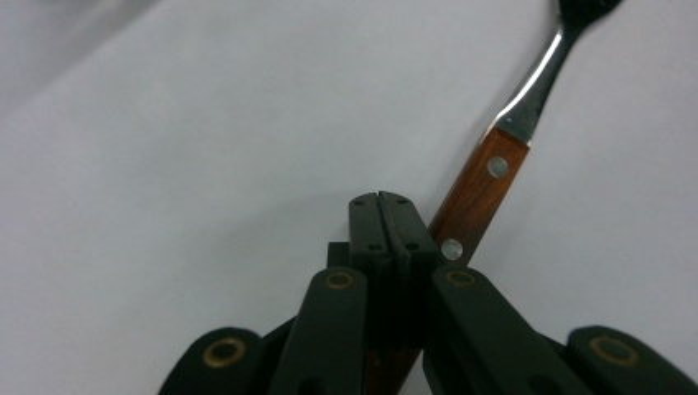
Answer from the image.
<question>From the camera's point of view, which is nearer: pixel column 333, row 288 or pixel column 557, row 195?</question>
<answer>pixel column 333, row 288</answer>
<question>What distance separates pixel column 557, row 195 from pixel column 37, row 329? Round it.</question>
<answer>7 inches</answer>
<question>Where along the depth axis is pixel column 585, row 311, counting from the camera? Round it.</question>
<answer>4 inches</answer>
